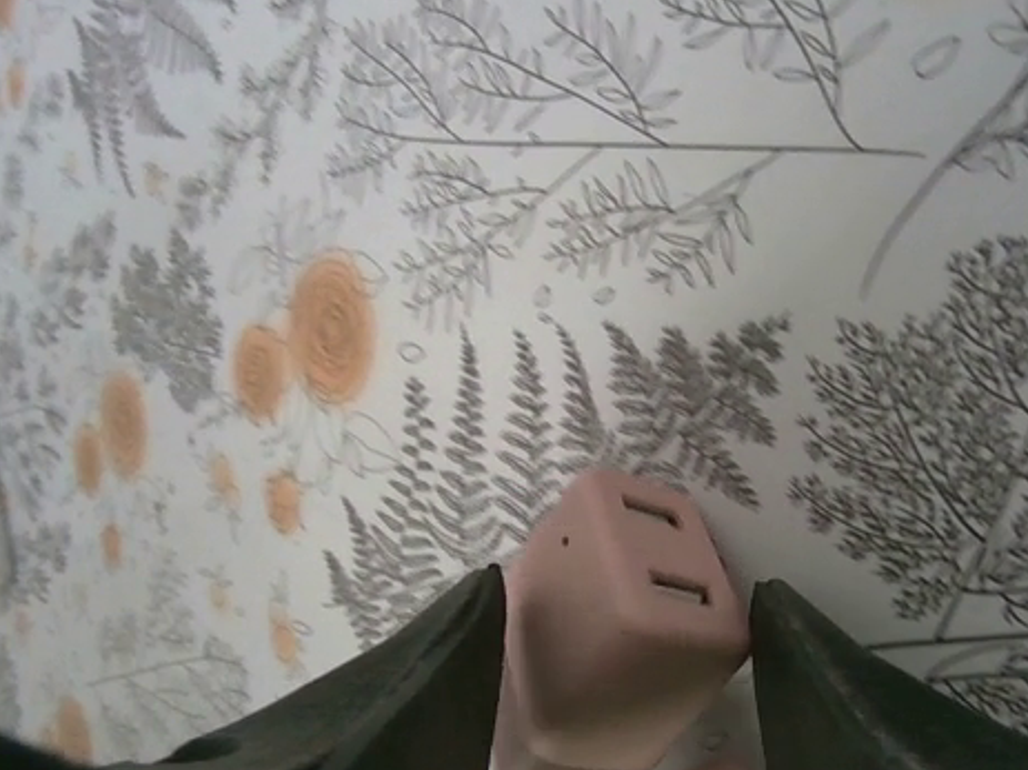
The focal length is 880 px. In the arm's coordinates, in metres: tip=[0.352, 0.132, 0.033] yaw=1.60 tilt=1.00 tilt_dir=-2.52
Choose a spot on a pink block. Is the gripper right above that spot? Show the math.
Pink block: at (598, 624)
Going straight down, the gripper lands at: (627, 596)
Offset right in the picture ≈ 0.007 m (measured in the arm's xy plane; from this camera angle, the point appears left of the landing spot)
Offset up in the picture ≈ 0.000 m
Picture right, in the arm's axes = (cos(yaw), sin(yaw)) = (cos(1.60), sin(1.60)) = (-0.029, 1.000)
Picture up, in the arm's axes = (-sin(yaw), cos(yaw)) = (-1.000, -0.029)
Move = offset right × picture right + offset up × picture up = 0.007 × (-0.029, 1.000) + 0.000 × (-1.000, -0.029) = (0.000, 0.007) m
Goal = tip + move = (0.352, 0.132) + (0.000, 0.007) = (0.352, 0.139) m
Distance to move = √(0.000² + 0.007²) = 0.007 m
Lined up (within 0.02 m)? 0.007 < 0.02, so yes
